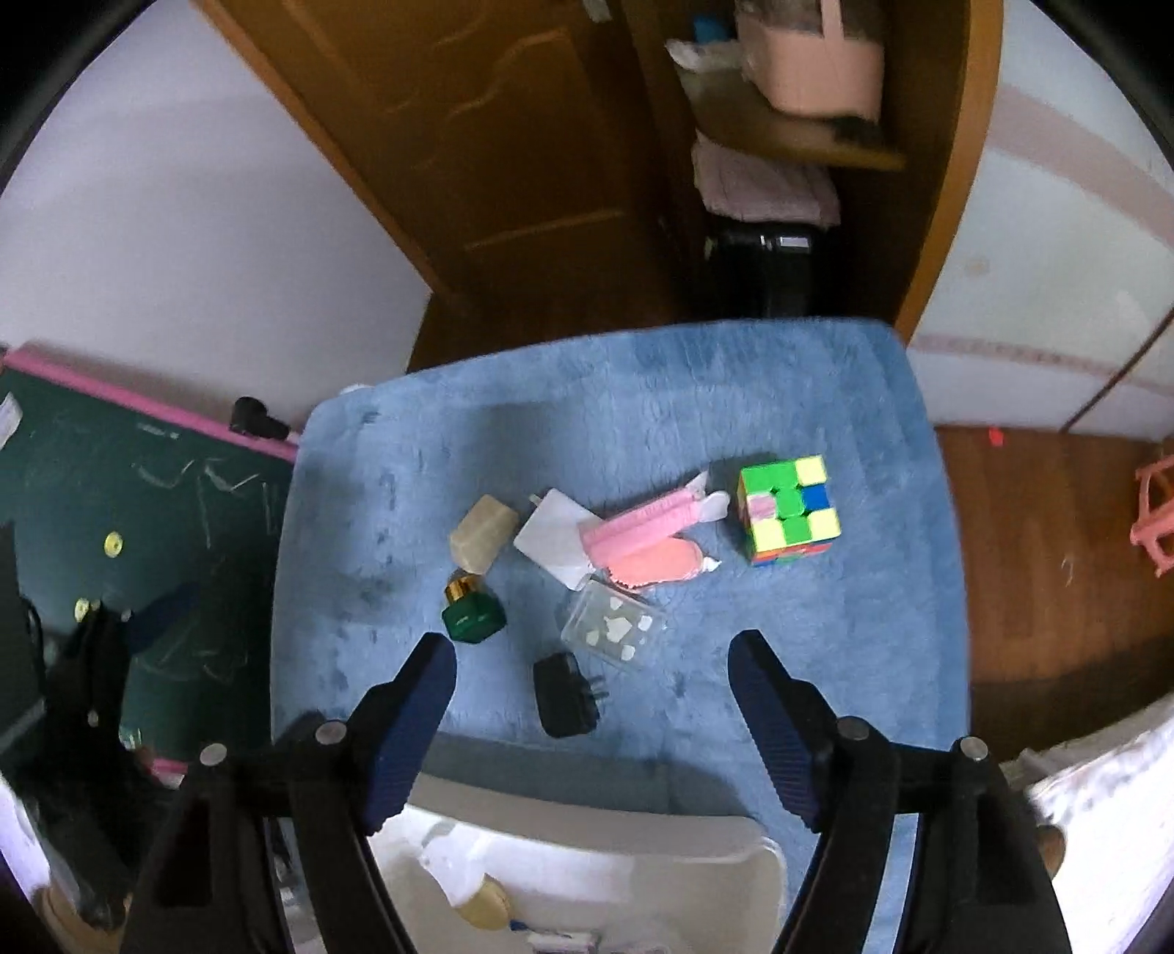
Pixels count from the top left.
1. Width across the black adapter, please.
Approximately 40 mm
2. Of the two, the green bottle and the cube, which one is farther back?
The green bottle
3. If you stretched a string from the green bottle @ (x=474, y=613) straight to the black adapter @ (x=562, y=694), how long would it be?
Approximately 85 mm
